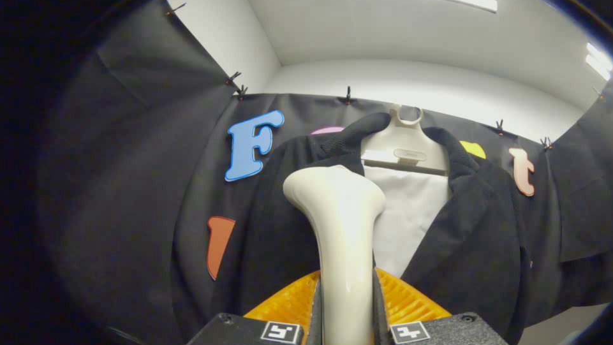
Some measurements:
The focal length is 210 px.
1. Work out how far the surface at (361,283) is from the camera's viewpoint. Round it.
The surface at (361,283) sits about 4 in away.
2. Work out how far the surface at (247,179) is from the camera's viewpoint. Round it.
The surface at (247,179) sits about 29 in away.
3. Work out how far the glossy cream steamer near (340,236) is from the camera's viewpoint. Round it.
The glossy cream steamer near (340,236) sits about 5 in away.
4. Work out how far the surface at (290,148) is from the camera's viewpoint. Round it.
The surface at (290,148) sits about 11 in away.
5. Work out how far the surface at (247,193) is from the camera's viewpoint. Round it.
The surface at (247,193) sits about 28 in away.
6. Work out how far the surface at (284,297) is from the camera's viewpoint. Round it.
The surface at (284,297) sits about 4 in away.
